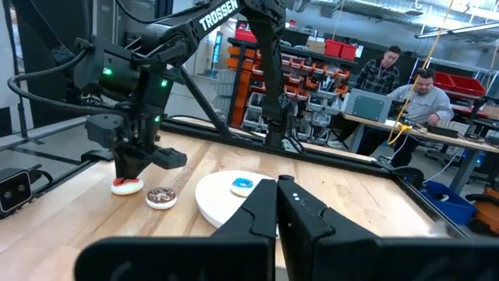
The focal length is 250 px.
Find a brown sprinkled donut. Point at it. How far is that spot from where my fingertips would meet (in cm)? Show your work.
Where the fingertips would meet: at (275, 185), depth ≈ 10.9 cm
Brown sprinkled donut: at (161, 195), depth ≈ 40.5 cm
Forward = object depth - fingertip depth = 40.5 - 10.9 = 29.6 cm
Right of the fingertips ≈ -15.4 cm
Down from the fingertips ≈ 6.7 cm
Straight-line distance = √(forward² + right² + down²) = √(29.6² + (-15.4)² + 6.7²) = 34.0 cm
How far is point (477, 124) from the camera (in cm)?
249.0
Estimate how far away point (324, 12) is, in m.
4.007
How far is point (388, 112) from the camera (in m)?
2.016
